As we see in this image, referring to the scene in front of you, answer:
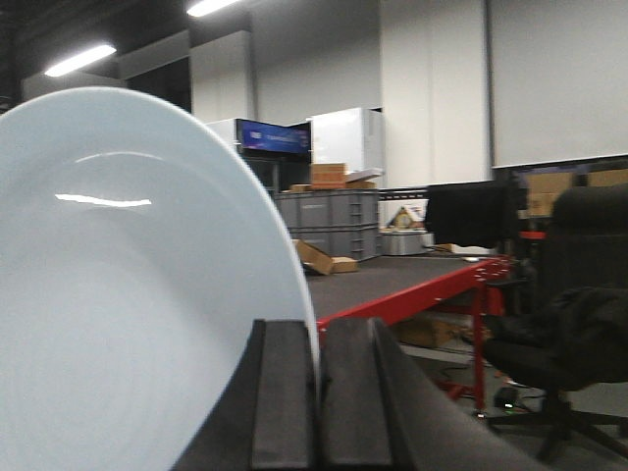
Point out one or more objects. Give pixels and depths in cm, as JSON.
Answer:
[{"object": "white plate", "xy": [118, 293], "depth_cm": 16.3}]

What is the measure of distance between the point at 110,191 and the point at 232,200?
5.0 centimetres

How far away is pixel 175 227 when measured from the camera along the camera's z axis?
0.513ft

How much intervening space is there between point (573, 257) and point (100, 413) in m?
1.93

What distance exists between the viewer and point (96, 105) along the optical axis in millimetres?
155

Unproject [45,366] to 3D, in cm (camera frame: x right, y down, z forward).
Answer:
(-9.0, 4.9, 16.4)

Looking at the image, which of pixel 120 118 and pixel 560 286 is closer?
pixel 120 118

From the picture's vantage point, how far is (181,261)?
15.4 cm

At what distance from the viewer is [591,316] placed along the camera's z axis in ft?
4.99

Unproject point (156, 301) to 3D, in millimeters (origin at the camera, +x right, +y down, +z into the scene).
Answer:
(-51, 27, 157)

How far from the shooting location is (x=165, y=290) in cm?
15.6

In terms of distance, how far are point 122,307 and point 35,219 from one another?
47 mm

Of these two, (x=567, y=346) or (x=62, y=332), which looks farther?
(x=567, y=346)

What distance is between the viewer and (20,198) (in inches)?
6.85

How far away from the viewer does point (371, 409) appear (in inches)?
3.22

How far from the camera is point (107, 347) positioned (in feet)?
0.53

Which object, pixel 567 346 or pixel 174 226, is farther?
pixel 567 346
